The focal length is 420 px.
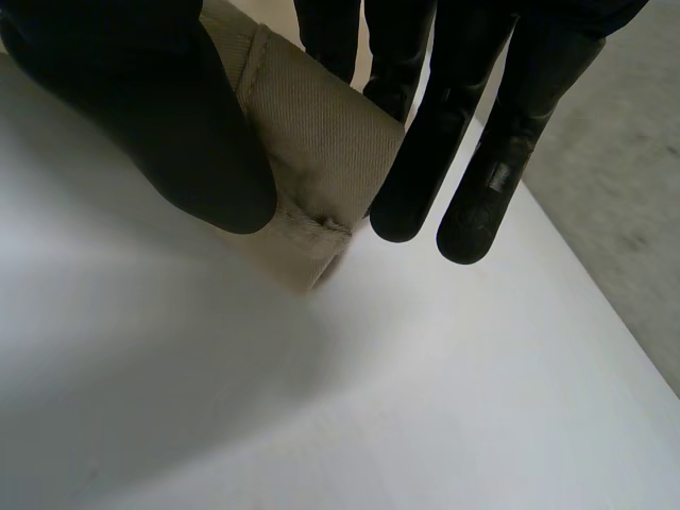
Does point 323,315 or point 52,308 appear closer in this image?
point 52,308

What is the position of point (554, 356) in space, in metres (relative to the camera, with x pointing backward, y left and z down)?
(-0.348, -0.182, 0.088)

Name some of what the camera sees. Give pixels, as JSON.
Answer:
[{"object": "shorts", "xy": [319, 138]}]

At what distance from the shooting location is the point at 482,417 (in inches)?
9.36

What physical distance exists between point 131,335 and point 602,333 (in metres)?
0.503

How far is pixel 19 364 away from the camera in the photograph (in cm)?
11.9

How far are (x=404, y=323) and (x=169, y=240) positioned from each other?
135 millimetres

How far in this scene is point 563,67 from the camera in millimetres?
103

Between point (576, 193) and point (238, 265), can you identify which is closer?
point (238, 265)

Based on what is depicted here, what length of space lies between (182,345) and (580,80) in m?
0.667

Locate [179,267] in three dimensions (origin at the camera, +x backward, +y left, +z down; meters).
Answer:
(-0.167, 0.063, 0.006)

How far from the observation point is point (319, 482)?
0.504 ft

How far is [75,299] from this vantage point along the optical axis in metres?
0.138

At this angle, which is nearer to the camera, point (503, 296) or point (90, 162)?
point (90, 162)

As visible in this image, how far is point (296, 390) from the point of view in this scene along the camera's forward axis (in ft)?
0.554

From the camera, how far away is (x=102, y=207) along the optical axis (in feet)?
0.532

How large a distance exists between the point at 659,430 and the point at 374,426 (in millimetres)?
388

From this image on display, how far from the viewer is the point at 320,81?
4.46 inches
